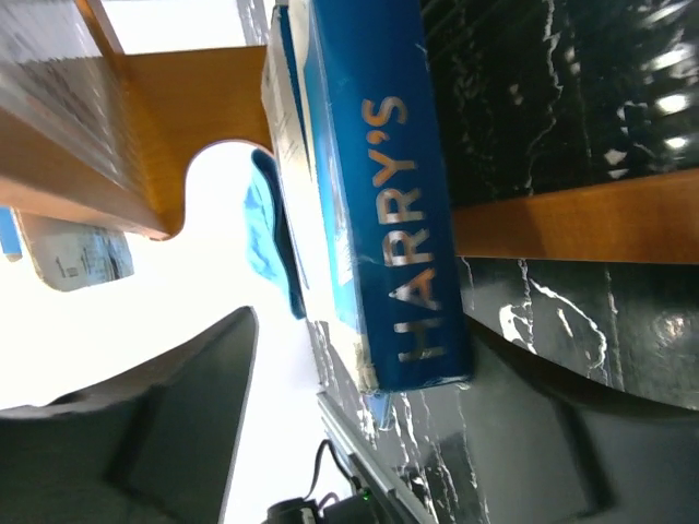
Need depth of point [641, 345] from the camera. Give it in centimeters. 13.5cm.
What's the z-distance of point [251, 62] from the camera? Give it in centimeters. 36.9cm.
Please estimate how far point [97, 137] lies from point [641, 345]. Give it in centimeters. 23.2cm.
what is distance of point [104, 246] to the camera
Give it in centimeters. 18.8cm.
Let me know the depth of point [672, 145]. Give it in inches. 4.4in.
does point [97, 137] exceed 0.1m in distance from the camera Yes.
